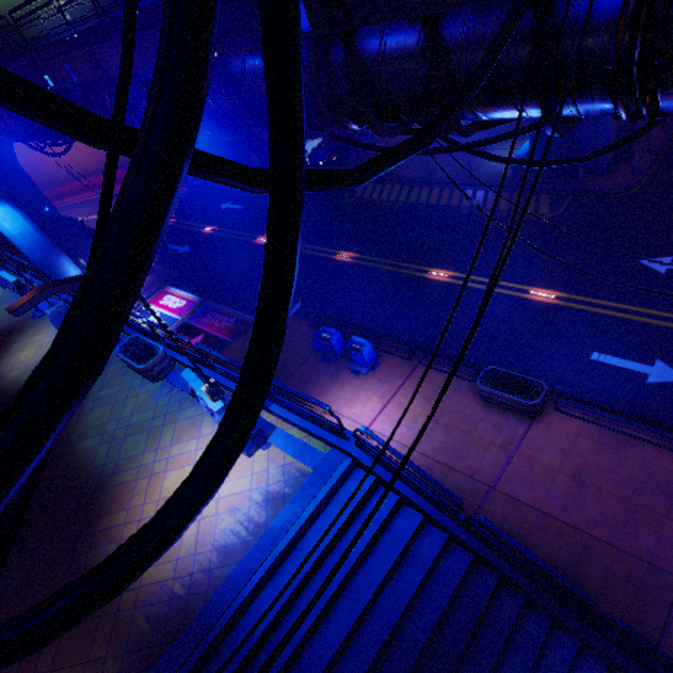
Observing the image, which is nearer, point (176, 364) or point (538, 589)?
point (538, 589)

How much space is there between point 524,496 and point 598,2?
11854 mm

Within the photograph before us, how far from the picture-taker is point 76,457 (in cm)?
1453

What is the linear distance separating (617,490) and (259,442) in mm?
10006

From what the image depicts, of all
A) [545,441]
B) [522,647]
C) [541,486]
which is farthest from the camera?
[545,441]

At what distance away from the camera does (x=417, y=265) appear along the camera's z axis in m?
23.7

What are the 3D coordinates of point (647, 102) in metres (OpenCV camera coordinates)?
(3.65, -2.72, 5.46)

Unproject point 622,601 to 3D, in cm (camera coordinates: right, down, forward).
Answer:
(695, 642, 1057)

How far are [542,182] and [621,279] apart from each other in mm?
8779

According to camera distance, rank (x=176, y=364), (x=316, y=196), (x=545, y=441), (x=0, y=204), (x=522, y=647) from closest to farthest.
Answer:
1. (x=522, y=647)
2. (x=545, y=441)
3. (x=176, y=364)
4. (x=0, y=204)
5. (x=316, y=196)

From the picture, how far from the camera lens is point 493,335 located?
1849 centimetres

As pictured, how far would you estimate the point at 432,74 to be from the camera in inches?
275

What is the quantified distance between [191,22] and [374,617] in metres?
10.7

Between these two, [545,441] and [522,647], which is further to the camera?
[545,441]

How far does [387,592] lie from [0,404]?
16.5 m

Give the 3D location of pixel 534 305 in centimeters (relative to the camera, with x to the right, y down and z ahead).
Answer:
(817, -121, 1891)

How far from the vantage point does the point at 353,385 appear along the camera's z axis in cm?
1878

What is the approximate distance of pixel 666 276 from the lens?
57.9 feet

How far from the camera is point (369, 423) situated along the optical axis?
17096 mm

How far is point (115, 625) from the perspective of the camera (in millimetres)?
9955

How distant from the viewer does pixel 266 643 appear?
30.6 ft

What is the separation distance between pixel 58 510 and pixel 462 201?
77.9 feet

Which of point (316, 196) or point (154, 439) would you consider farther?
point (316, 196)
